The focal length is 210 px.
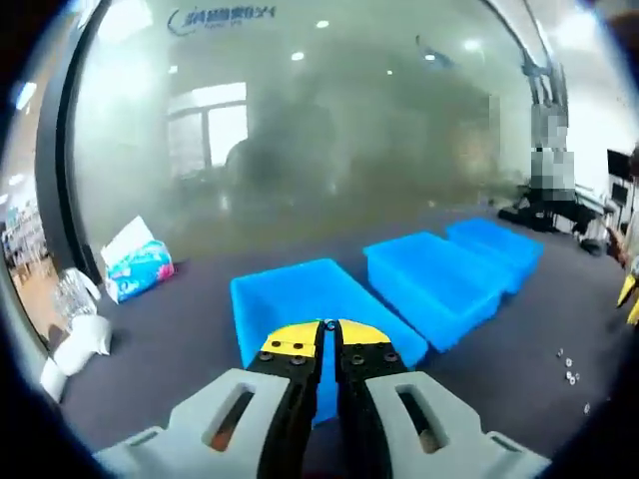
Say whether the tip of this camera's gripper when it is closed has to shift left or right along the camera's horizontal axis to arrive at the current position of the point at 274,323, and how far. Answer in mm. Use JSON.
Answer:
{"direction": "left", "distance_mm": 55}

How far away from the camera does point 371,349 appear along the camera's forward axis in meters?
0.07

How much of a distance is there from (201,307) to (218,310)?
28 millimetres

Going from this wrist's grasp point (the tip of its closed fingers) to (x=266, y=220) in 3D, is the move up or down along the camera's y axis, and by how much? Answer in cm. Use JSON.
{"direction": "up", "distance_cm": 7.4}

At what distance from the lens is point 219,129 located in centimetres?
31.2

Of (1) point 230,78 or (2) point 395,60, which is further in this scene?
(2) point 395,60

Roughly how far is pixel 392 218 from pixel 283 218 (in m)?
0.28

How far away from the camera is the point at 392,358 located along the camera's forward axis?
2.66 inches

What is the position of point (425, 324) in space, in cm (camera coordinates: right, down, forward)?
(9.5, 8.8, 17.2)

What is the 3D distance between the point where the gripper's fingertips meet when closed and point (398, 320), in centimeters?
6.6

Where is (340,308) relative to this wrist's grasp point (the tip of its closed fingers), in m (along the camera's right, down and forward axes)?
(0.018, 0.032, 0.093)

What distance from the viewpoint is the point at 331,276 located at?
231 millimetres

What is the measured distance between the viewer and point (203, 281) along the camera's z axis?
29.2 cm

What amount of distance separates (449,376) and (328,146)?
420 millimetres

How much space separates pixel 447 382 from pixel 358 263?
0.767 feet

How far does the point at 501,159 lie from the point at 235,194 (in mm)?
991

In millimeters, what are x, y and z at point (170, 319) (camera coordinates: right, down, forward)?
(-203, 114, 203)

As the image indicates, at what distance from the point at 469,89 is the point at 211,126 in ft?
2.64

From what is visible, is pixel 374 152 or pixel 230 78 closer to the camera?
pixel 230 78

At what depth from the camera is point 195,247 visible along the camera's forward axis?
0.36 m

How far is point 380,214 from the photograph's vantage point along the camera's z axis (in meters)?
0.50

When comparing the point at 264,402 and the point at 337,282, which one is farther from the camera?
the point at 337,282

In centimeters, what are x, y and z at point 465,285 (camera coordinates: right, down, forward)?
(18.5, 7.1, 23.1)

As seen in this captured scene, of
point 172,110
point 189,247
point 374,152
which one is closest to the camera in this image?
point 172,110

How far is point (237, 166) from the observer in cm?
34.8

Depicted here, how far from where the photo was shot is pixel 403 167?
489mm

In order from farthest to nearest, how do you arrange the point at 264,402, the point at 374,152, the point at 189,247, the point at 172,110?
the point at 374,152 > the point at 189,247 > the point at 172,110 > the point at 264,402
